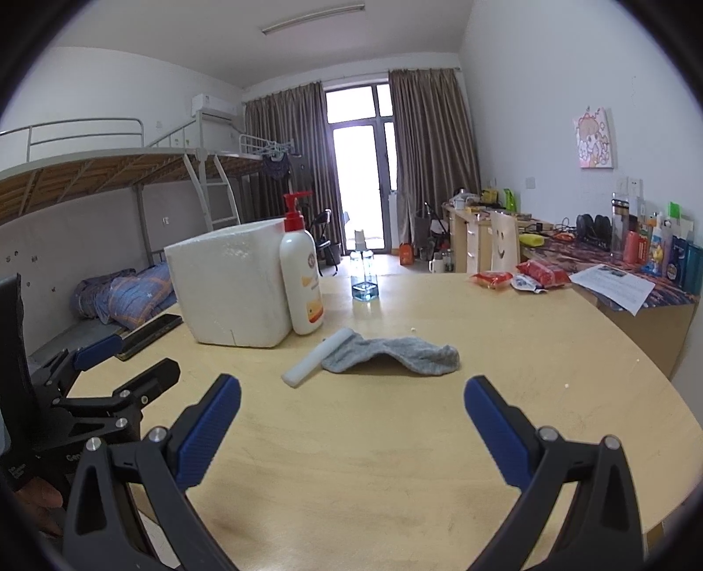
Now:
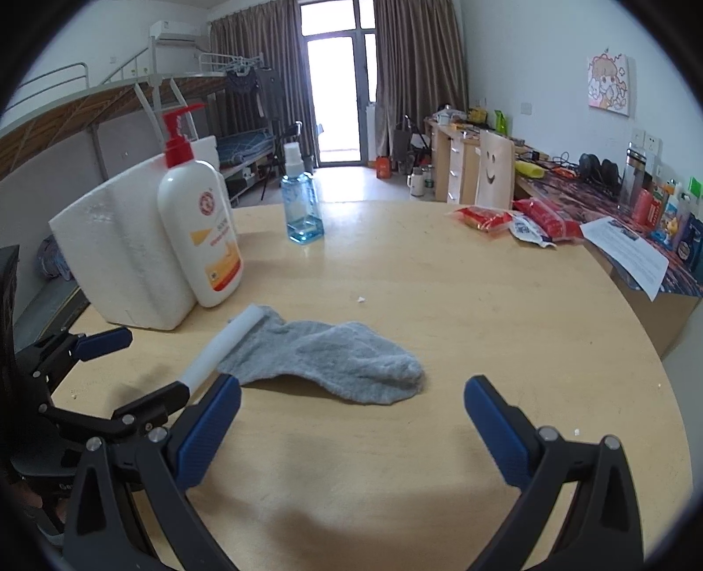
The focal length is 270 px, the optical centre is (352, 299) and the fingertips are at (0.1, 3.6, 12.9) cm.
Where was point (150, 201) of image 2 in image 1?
[275, 250]
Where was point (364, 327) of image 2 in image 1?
[419, 338]
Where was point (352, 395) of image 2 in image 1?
[418, 369]
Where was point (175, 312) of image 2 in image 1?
[279, 333]
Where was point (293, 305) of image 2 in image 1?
[367, 333]
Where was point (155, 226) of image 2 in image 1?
[276, 268]
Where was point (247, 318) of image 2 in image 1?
[341, 335]
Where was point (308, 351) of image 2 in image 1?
[390, 345]
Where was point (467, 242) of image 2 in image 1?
[481, 296]
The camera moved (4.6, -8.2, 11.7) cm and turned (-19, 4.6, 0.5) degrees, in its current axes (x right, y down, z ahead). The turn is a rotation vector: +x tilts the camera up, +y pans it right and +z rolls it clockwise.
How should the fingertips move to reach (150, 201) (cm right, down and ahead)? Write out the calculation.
Same point in image 1: (275, 250)
Lens distortion: too large to triangulate
Depth by eye ≈ 17.4 cm
Right of the camera ≈ -17.5 cm
Down from the camera ≈ -8.5 cm
Offset = (right, down, depth) − fingertips = (-17.5, -8.5, 17.4) − (0.1, 3.6, 12.9) = (-17.6, -12.1, 4.5) cm
If I closed now, would that point be between the fingertips? no
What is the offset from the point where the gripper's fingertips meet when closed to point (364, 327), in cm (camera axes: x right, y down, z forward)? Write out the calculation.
Same point in image 1: (419, 338)
Lens distortion: small
Corrected for the turn = (419, 338) rotated by (19, -4.6, -0.5) degrees = (397, 247)
Shift in y = 247 − 327 = -80 px
Pixels from centre = 247 − 299 = -52 px
Depth = (focal length × move down − pixels from centre × move ahead) ÷ shift = (270 × (-8.2) − (-52) × 11.7) ÷ (-80) = (-2214 − (-608.4)) ÷ (-80) = -1605.6 ÷ (-80) = 20.1 cm
Right of the camera = (x − centre x) × depth ÷ focal length = (364 − 352) × 20.1 ÷ 270 = 0.9 cm
Down from the camera = (y − centre y) × depth ÷ focal length = (327 − 299) × 20.1 ÷ 270 = 2.1 cm
Offset = (right, down, depth) − fingertips = (0.9, 2.1, 20.1) − (0.1, 3.6, 12.9) = (0.8, -1.5, 7.2) cm
If I closed now, would that point be between the fingertips? no
